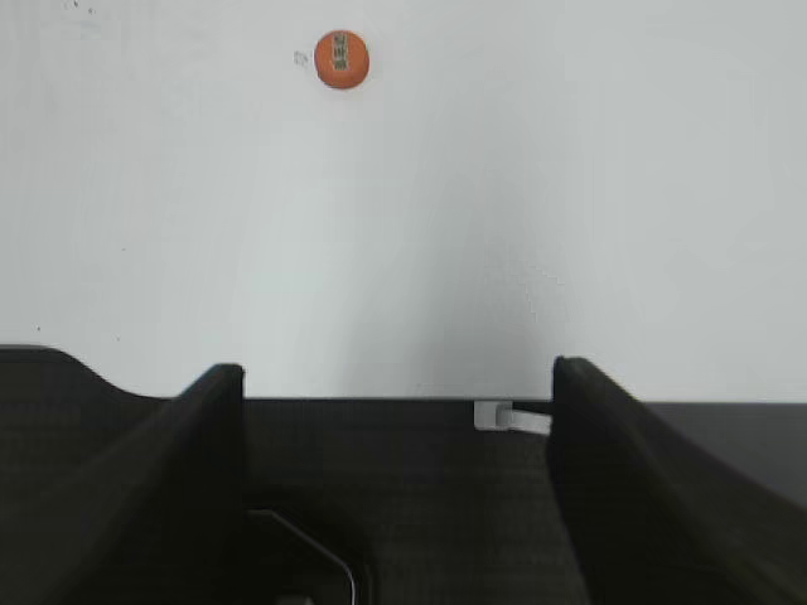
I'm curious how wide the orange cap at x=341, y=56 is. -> It measures about 2.8 centimeters.
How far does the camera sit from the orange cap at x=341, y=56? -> 33.0 centimeters, roughly.
